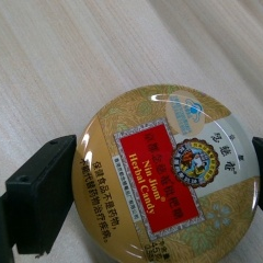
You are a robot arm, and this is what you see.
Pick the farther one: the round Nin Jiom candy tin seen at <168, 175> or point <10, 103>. Looks like point <10, 103>.
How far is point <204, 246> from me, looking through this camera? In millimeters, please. The depth is 70 millimeters.
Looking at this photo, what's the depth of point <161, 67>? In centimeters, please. Roughly 12 centimeters.
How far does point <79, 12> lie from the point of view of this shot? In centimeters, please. Maybe 13 centimeters.
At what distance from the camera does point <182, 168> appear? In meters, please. Its depth is about 0.08 meters.
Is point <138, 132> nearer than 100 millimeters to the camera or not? Yes
